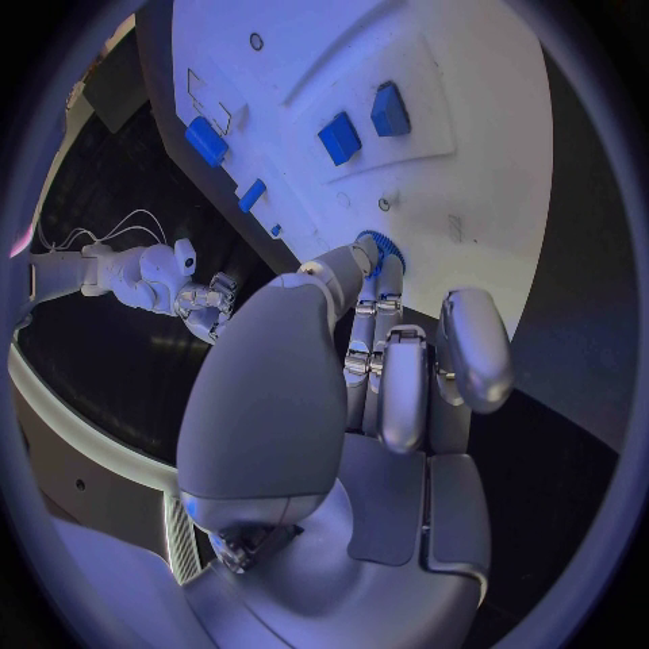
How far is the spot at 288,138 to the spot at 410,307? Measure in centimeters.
~22 centimeters
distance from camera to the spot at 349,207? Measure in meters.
~0.17 meters
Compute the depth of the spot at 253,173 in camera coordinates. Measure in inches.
~8 inches
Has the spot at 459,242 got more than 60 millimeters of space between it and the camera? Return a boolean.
true
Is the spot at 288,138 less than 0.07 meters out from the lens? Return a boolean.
false
